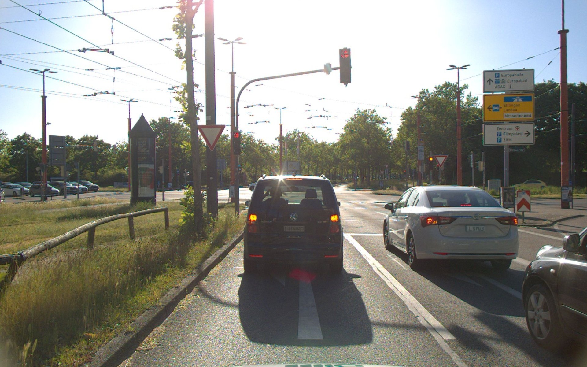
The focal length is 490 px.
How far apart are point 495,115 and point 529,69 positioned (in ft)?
7.90

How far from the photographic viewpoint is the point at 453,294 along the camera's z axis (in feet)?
23.4

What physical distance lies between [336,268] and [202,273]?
228 centimetres

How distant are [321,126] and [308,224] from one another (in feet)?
95.6

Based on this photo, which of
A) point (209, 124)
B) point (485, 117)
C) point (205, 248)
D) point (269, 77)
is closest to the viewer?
point (205, 248)

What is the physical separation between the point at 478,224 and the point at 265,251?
3534 mm

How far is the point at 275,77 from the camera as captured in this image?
1772 cm

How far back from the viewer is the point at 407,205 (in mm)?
10226

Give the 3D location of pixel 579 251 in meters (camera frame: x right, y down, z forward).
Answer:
(2.38, 0.57, 4.18)

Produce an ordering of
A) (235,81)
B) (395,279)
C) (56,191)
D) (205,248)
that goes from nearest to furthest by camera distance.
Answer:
(395,279)
(205,248)
(235,81)
(56,191)

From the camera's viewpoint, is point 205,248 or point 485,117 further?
point 485,117

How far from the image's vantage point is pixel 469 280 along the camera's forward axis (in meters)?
7.81

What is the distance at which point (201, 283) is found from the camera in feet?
24.1

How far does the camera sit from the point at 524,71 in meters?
22.2

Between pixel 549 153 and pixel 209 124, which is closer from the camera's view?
pixel 209 124

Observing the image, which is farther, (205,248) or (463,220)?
(205,248)

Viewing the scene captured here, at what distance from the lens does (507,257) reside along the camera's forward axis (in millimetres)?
8102

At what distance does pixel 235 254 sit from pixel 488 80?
16.6 metres

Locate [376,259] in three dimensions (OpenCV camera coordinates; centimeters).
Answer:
(158, 153, 1002)

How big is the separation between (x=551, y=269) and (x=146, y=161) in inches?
1097

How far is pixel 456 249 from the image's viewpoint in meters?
8.11

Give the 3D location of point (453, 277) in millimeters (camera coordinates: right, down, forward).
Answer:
(2523, 1510, 8033)

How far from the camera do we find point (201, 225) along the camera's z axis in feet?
40.1
